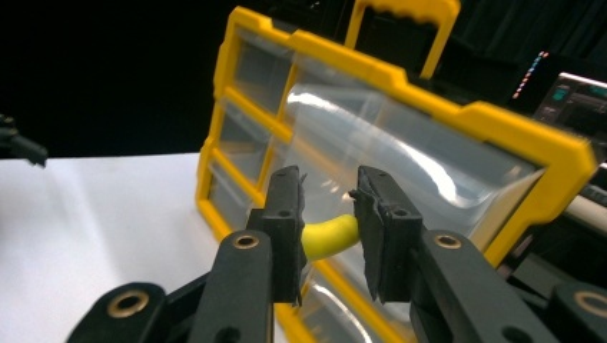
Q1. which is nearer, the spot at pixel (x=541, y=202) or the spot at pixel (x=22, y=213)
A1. the spot at pixel (x=541, y=202)

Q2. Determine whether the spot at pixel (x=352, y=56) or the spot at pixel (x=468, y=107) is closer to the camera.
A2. the spot at pixel (x=468, y=107)

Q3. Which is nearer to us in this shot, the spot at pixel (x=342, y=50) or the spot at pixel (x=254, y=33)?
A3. the spot at pixel (x=342, y=50)

